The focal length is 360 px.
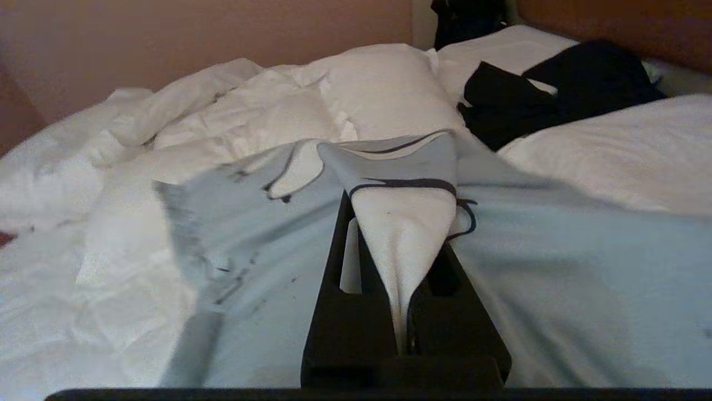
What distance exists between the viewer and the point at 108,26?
193.9 cm

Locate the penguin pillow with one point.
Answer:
(556, 268)

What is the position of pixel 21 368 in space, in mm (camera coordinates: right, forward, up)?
(-654, 703, -322)

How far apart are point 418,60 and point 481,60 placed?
0.283 metres

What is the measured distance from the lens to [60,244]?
1054 millimetres

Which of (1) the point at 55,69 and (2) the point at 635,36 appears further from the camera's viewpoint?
(1) the point at 55,69

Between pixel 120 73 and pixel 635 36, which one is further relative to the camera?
pixel 120 73

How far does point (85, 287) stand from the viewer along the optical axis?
0.864 metres

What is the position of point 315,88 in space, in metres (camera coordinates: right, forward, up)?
(-0.122, 1.076, 0.345)

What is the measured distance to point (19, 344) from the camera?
76.3 centimetres

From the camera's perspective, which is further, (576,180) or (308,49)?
(308,49)

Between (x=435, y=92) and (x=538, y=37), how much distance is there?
2.056 feet

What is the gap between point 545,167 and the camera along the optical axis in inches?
28.86

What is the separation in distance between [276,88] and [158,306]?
2.585 ft

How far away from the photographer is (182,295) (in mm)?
766

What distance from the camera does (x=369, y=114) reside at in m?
0.884

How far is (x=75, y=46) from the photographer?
1.986 m

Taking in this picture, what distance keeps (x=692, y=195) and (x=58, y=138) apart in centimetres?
162.9
